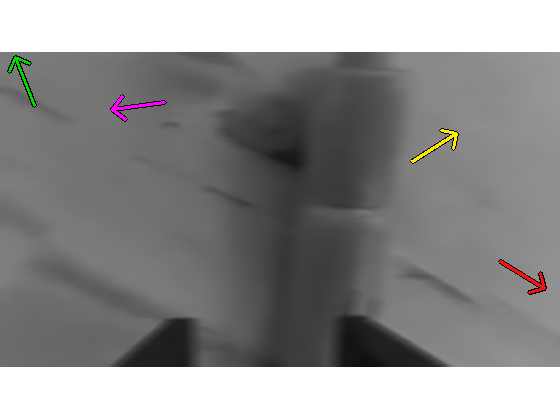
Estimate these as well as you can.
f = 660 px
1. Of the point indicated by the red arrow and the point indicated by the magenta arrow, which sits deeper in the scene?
The point indicated by the red arrow is deeper.
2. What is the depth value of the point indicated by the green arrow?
Somewhere near 11.2 centimetres.
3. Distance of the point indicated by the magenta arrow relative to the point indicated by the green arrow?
Approximately 1.9 centimetres.
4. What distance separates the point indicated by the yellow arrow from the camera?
The point indicated by the yellow arrow sits about 14.0 centimetres away.
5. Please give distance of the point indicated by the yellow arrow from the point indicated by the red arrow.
They're about 4.6 centimetres apart.
